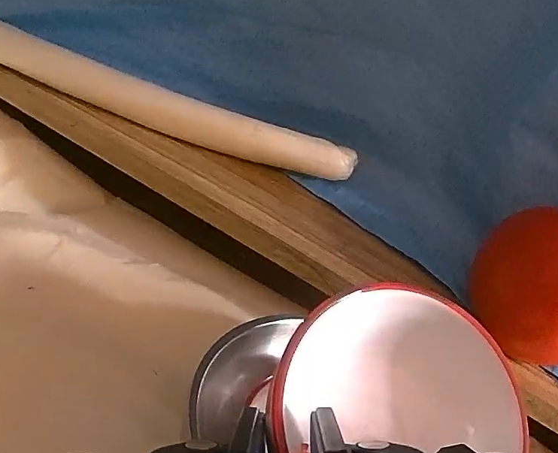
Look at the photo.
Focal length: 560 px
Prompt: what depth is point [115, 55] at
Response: The depth is 29.3 centimeters.

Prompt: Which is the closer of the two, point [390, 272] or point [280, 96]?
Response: That's point [390, 272].

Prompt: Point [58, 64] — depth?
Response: It's about 26.2 centimeters away.

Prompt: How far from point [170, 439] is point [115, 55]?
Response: Straight line: 20.5 centimeters.

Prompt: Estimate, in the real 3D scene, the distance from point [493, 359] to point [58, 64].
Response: Somewhere around 24.0 centimeters.

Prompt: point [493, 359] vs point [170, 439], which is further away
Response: Point [170, 439] is the farther one.

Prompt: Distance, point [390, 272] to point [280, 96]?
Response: 11.4 centimeters

